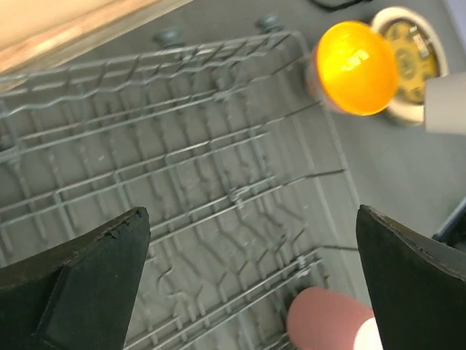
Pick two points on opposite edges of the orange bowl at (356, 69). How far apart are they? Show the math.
Real size ≈ 12.7 cm
Edges: (341, 22), (371, 114)
Size in the image = √((371 - 341)² + (114 - 22)²) = 97 px
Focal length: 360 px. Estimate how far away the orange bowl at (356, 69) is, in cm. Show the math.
Depth = focal length × real size / size in the image = 360 × 12.7 / 97 = 47.1 cm
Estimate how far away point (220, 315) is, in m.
0.408
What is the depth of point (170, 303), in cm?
38.3
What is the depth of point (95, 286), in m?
0.101
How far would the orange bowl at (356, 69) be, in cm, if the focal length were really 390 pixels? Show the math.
Depth = focal length × real size / size in the image = 390 × 12.7 / 97 = 51.1 cm
